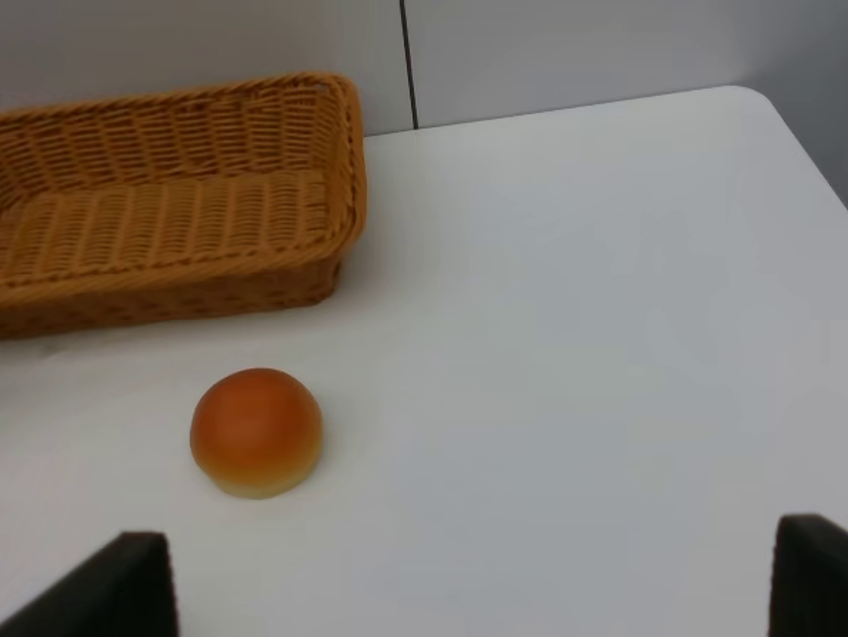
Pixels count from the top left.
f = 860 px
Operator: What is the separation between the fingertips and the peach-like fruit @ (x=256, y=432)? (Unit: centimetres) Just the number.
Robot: 31.7
